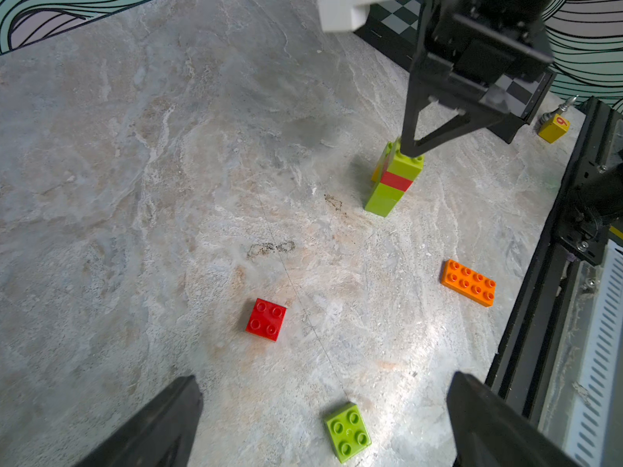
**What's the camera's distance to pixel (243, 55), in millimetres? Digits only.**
433

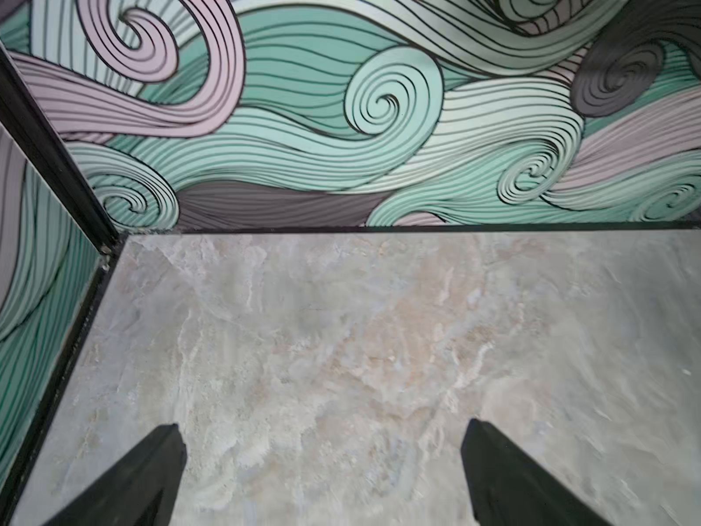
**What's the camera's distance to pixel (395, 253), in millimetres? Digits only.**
506

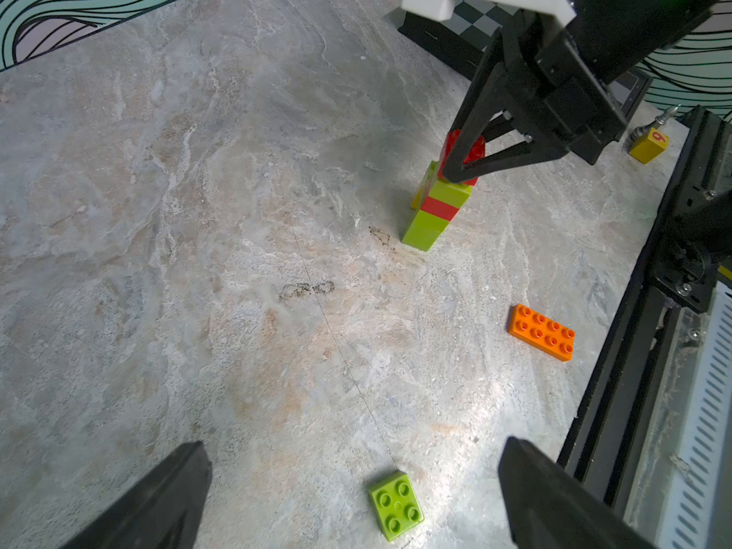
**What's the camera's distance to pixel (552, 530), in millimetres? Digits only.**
73

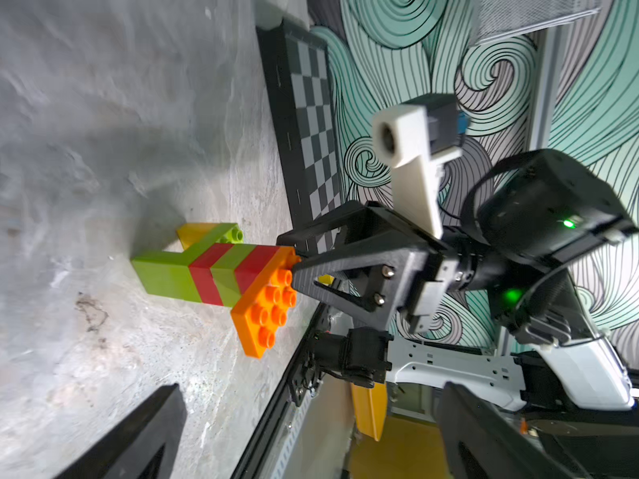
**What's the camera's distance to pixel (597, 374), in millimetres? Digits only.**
291

